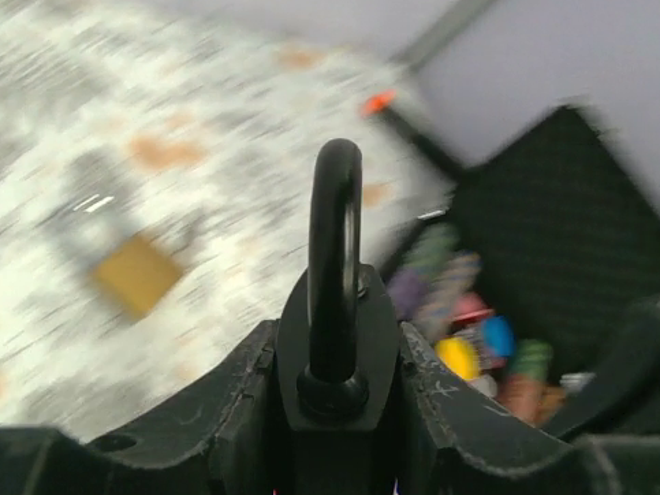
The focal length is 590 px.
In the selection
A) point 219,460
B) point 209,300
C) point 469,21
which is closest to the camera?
point 219,460

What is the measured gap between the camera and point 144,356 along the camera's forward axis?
1.419 ft

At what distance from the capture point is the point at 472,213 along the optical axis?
73.3 centimetres

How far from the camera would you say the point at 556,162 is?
0.69m

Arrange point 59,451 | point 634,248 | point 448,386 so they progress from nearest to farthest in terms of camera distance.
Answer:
point 59,451 → point 448,386 → point 634,248

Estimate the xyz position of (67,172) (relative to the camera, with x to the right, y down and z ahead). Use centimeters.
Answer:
(-20.5, -5.8, 46.5)

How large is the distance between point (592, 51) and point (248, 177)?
0.51 metres

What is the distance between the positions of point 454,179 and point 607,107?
22.4 centimetres

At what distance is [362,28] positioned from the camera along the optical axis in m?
0.83

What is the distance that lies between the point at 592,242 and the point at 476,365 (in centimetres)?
21.9

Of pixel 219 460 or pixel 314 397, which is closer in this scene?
pixel 219 460

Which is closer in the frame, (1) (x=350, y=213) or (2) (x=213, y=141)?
(1) (x=350, y=213)

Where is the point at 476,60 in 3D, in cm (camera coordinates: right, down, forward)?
(22.4, -28.4, 89.5)

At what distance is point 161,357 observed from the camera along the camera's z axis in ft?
1.45

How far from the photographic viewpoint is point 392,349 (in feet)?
0.38

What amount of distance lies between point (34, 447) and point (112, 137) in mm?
516

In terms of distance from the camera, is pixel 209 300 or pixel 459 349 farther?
pixel 459 349

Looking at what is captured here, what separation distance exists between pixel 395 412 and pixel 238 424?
0.04 meters

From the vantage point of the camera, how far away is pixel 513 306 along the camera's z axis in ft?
2.44

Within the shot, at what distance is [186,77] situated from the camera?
1.983ft

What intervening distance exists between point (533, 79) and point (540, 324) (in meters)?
0.35

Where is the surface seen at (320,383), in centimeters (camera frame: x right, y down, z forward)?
(-0.2, 2.4, 10.4)

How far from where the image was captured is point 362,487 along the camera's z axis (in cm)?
10.7
